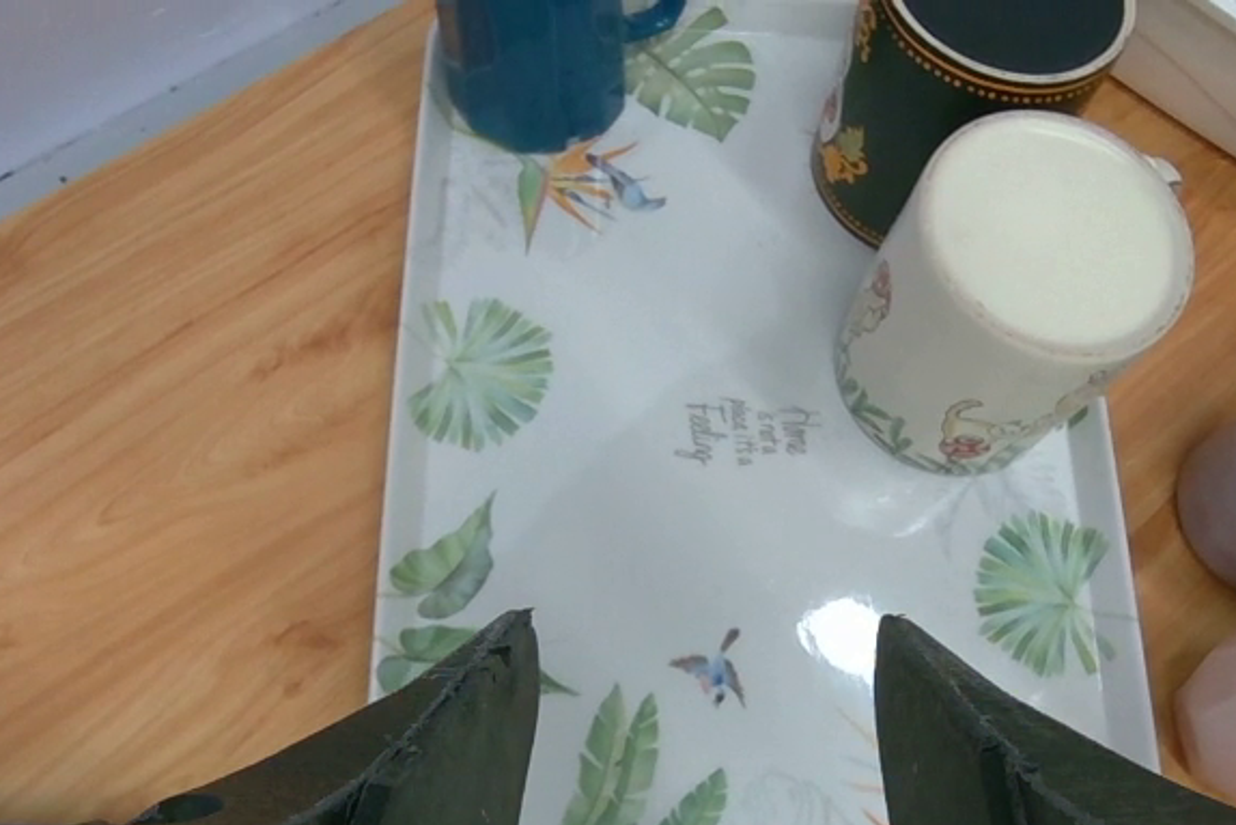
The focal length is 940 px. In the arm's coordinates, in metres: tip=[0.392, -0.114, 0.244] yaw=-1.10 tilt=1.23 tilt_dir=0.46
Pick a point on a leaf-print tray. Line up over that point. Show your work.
Leaf-print tray: at (644, 496)
Spot straight below the gripper: (669, 764)
Offset right in the image: about -0.014 m
Offset up in the image: about 0.108 m
Image right, in the arm's axes = (cos(yaw), sin(yaw)) = (cos(-1.10), sin(-1.10)) = (0.454, -0.891)
Image up, in the arm's axes = (-sin(yaw), cos(yaw)) = (0.891, 0.454)
Move = offset right * image right + offset up * image up = -0.014 * (0.454, -0.891) + 0.108 * (0.891, 0.454) = (0.090, 0.062) m
New position = tip + move = (0.392, -0.114) + (0.090, 0.062) = (0.482, -0.052) m
Distance to move = sqrt(0.090^2 + 0.062^2) = 0.109 m
Already lined up (within 0.02 m)? 0.109 >= 0.02, so no
